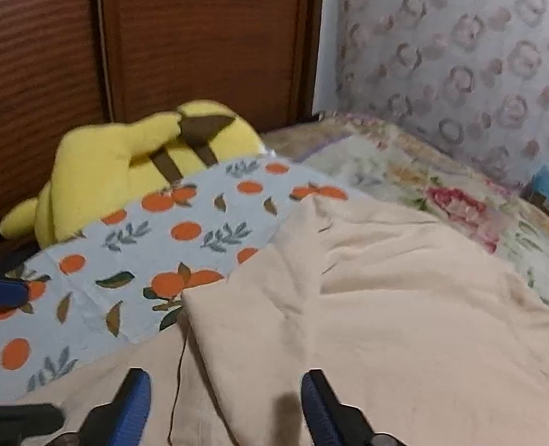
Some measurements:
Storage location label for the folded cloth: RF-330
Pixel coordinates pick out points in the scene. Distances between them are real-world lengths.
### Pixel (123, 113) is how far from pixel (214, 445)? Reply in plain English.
~73.3cm

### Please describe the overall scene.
A wrinkled beige cloth lies in the foreground, over a pale blue fabric printed with orange fruit and leaves. A soft yellow object with brown markings rests behind it, near a brown wooden panel. A floral fabric and a light wall with a ring-like pattern are visible in the background, and dark gripper parts appear at the lower edge.

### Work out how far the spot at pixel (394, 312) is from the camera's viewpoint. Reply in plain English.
Estimated at 20.8cm.

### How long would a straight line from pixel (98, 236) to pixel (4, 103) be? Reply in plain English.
Roughly 50.8cm in a straight line.

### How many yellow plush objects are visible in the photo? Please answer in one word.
One

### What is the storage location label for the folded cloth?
The storage location label for the folded cloth is RF-330.

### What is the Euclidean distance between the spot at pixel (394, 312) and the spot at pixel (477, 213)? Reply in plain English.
They're about 80.7cm apart.

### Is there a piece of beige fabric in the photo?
Yes, a piece of beige fabric is visible in the foreground.

